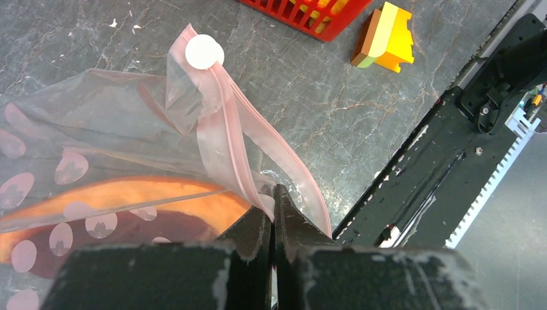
Query: Is the camera more than 19 cm away from the spot at <503, 259>?
Result: yes
Query: Judge whether the spot at <323, 58> lies more than 16 cm away from the camera.
Result: yes
Query: what depth is the spot at <455, 82> at
Result: roughly 39 cm
Query: From where this photo was taken, how far away is the spot at <174, 171>?
Result: roughly 30 cm
Query: Please report the distance between the lens and the spot at <377, 150>.
Result: roughly 35 cm
Query: Estimate depth: the spot at <324, 72>.
Result: roughly 35 cm
Query: Can you tell how far the spot at <303, 123> is from the camera?
Result: roughly 34 cm
Query: how far between the spot at <324, 72> and the spot at <323, 58>
Result: roughly 2 cm
